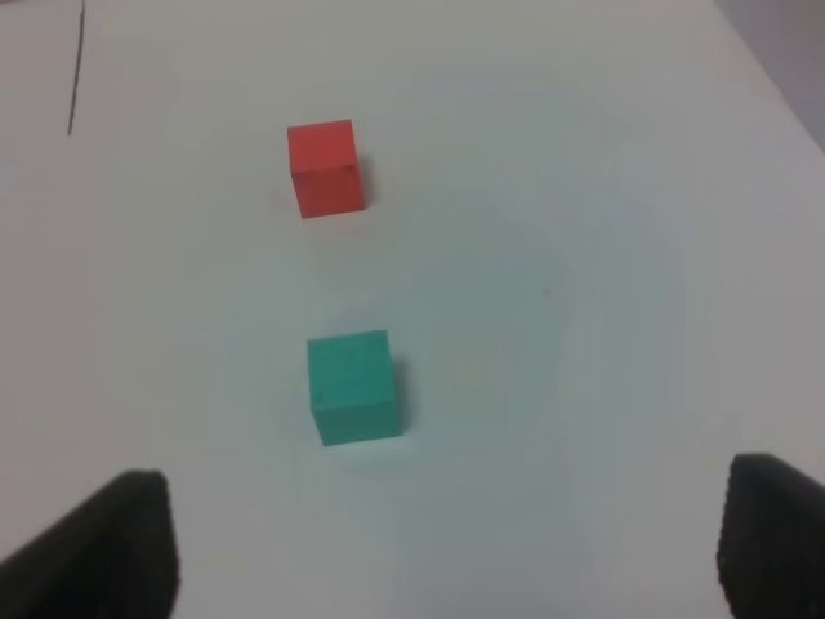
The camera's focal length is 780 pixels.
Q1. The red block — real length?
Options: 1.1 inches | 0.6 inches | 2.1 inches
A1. 2.1 inches

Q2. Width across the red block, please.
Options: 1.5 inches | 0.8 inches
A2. 1.5 inches

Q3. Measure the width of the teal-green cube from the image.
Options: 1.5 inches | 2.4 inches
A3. 1.5 inches

